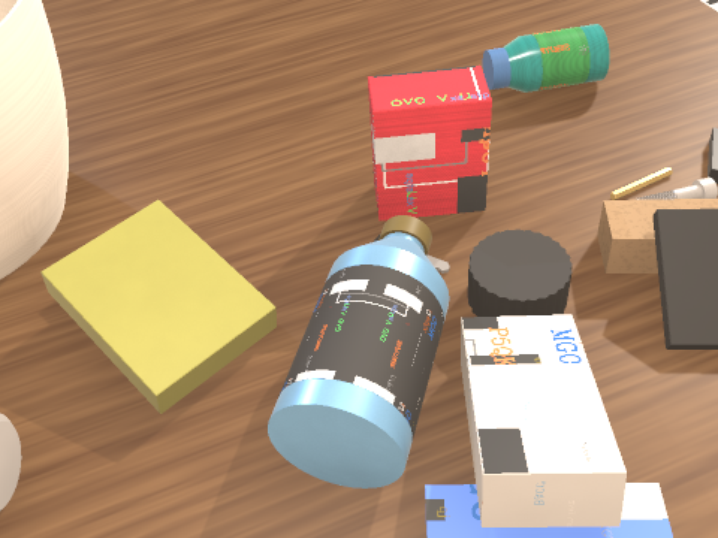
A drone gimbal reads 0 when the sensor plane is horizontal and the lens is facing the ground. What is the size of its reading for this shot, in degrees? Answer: 45
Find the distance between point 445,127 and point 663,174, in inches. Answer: 6.5
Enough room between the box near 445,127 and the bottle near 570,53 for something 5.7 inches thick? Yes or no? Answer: No.
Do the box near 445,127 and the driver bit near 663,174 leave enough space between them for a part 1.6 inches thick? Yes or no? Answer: Yes.
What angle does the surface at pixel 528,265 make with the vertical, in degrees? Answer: 90
